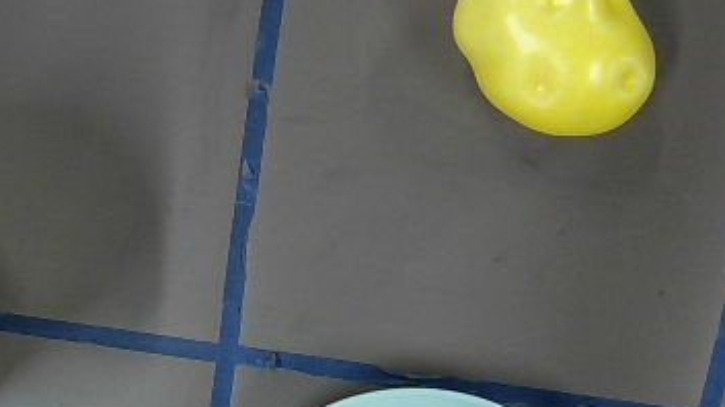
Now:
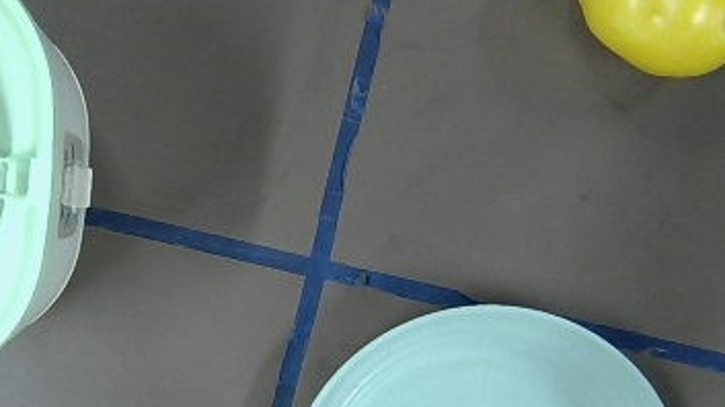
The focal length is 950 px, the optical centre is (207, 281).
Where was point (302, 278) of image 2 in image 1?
[213, 364]
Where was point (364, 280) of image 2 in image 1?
[275, 362]
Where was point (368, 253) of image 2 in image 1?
[277, 335]
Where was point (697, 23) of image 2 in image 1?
[591, 85]
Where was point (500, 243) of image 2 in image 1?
[412, 313]
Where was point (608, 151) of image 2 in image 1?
[519, 209]
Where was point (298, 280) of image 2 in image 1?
[209, 367]
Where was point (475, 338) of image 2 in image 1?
out of view
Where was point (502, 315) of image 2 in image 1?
[413, 394]
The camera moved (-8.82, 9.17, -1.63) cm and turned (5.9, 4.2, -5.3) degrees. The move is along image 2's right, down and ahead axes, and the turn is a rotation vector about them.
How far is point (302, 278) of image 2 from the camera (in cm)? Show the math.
Match in image 1: (213, 364)
Lens distortion: small
Without the rotation = (213, 364) rotated by (-5.9, -4.2, 5.3) degrees = (130, 461)
Disparity in y = 461 − 278 = 183 px
Pixels from centre = 461 − 281 = 180 px
Depth = (focal length × move down − pixels from centre × move ahead) / disparity = (950 × 9.17 − 180 × (-1.63)) / 183 = (8711.5 − (-293.4)) / 183 = 9004.9 / 183 = 49.2 cm
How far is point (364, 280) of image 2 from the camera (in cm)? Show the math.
Match in image 1: (275, 362)
Lens distortion: small
Without the rotation = (275, 362) rotated by (-5.9, -4.2, 5.3) degrees = (193, 464)
Disparity in y = 464 − 280 = 184 px
Pixels from centre = 464 − 281 = 183 px
Depth = (focal length × move down − pixels from centre × move ahead) / disparity = (950 × 9.17 − 183 × (-1.63)) / 184 = (8711.5 − (-298.29)) / 184 = 9009.79 / 184 = 49.0 cm
